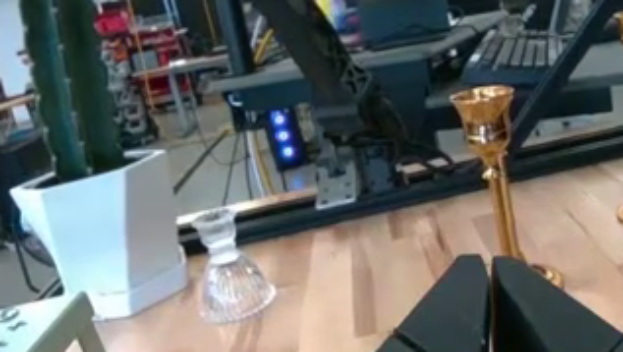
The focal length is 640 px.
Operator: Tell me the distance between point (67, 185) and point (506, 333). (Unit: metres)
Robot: 0.60 m.
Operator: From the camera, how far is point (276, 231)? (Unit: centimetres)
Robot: 75 cm.
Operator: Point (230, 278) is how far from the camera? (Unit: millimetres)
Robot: 598 mm.
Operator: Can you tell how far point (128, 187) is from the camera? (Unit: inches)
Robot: 26 in.
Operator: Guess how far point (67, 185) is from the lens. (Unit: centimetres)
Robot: 63 cm.
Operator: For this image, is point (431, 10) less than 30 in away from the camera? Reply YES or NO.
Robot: NO.
